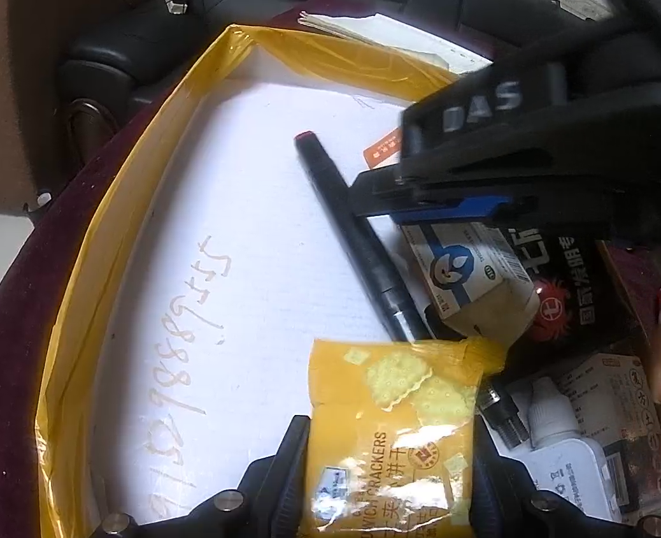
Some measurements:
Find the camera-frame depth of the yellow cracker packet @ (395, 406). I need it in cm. 10.2
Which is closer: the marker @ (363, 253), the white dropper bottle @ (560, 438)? white dropper bottle
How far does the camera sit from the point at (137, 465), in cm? 10.5
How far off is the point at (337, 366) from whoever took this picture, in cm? 11.6
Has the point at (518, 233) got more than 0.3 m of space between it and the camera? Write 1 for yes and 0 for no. 0
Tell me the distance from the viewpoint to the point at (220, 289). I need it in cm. 15.1
